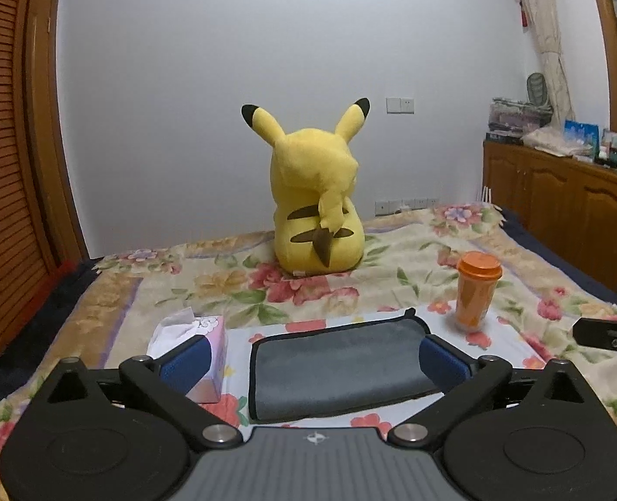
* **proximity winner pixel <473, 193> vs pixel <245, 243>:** pixel <245, 243>
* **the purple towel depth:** no purple towel in view
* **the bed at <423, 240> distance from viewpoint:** 968 mm
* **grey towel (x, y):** <340, 368>
